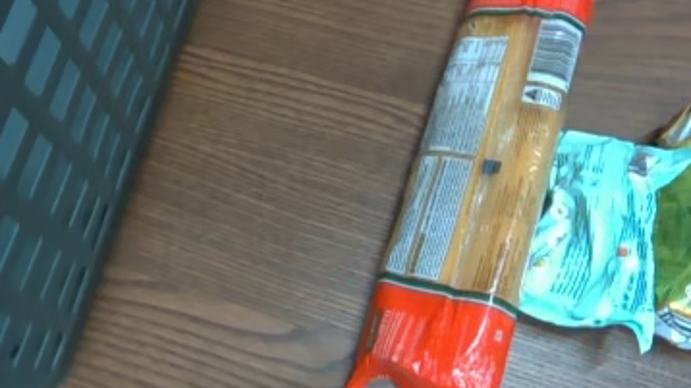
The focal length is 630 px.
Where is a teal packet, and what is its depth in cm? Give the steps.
Location: (587, 278)
Edges: (583, 327), (624, 142)
Apparent span = √((624 − 583)² + (327 − 142)²) = 189 px
True span ≈ 10.9 cm
Distance = focal length × true span / apparent span = 630 × 10.9 / 189 = 36.3 cm
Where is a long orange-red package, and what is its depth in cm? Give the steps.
Location: (442, 317)
Edges: (411, 172), (544, 200)
Apparent span = √((544 − 411)² + (200 − 172)²) = 136 px
True span ≈ 7.6 cm
Distance = focal length × true span / apparent span = 630 × 7.6 / 136 = 35.2 cm
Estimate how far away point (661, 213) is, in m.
0.35
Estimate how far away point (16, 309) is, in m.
0.27
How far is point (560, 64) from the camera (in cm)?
36.2
